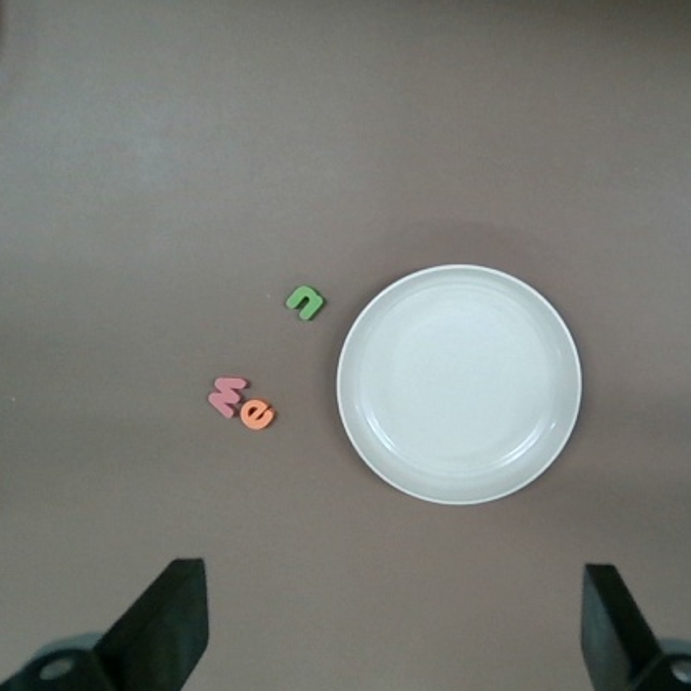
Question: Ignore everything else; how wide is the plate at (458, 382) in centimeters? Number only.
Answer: 19.8

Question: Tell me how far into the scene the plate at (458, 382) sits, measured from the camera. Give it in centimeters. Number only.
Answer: 53.7

